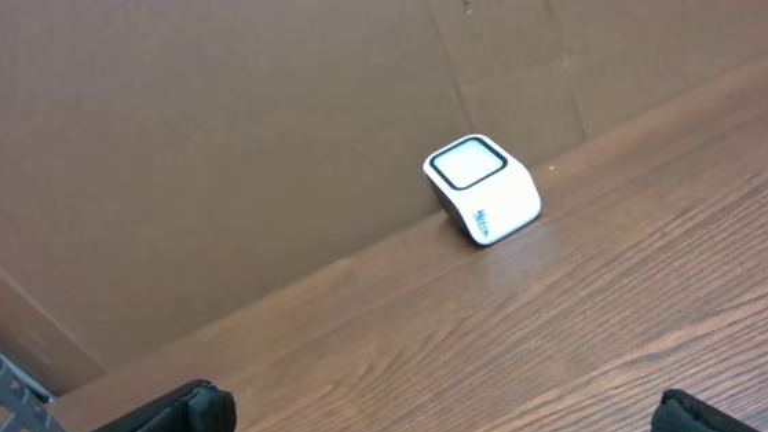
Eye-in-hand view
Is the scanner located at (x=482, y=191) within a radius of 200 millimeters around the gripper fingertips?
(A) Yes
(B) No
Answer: B
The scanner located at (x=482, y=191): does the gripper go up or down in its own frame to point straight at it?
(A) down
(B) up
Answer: A
